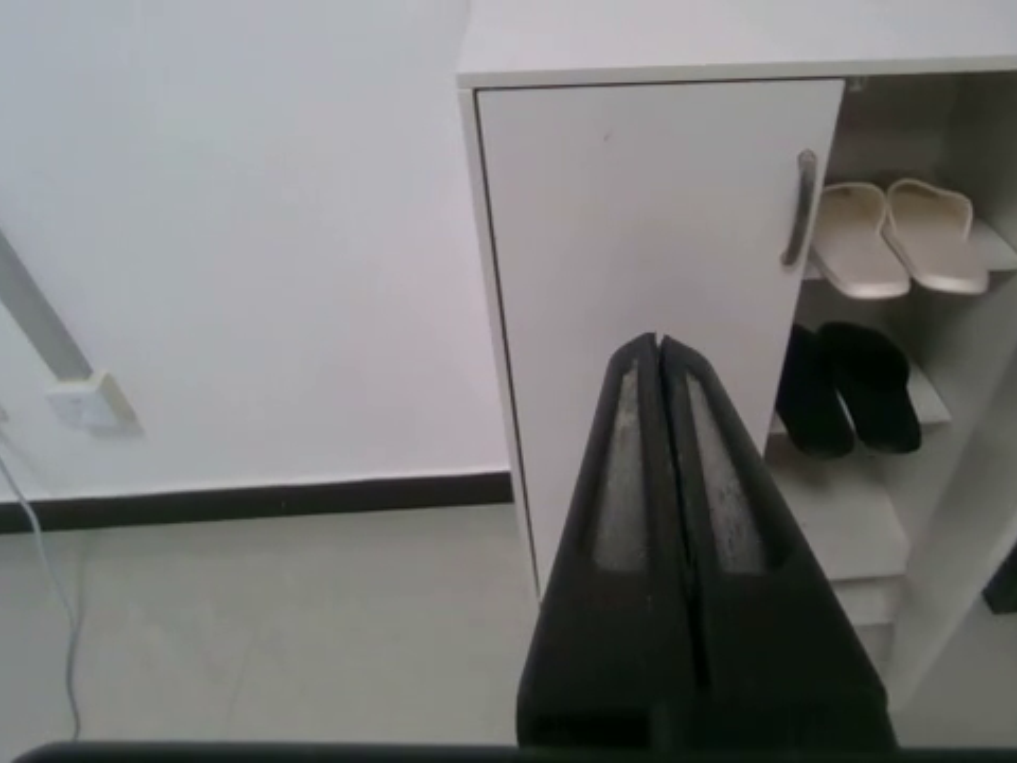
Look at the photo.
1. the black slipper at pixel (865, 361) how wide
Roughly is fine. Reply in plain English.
The black slipper at pixel (865, 361) has a width of 0.08 m.
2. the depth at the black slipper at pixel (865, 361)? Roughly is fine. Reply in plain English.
Looking through the camera, the black slipper at pixel (865, 361) is about 0.79 m away.
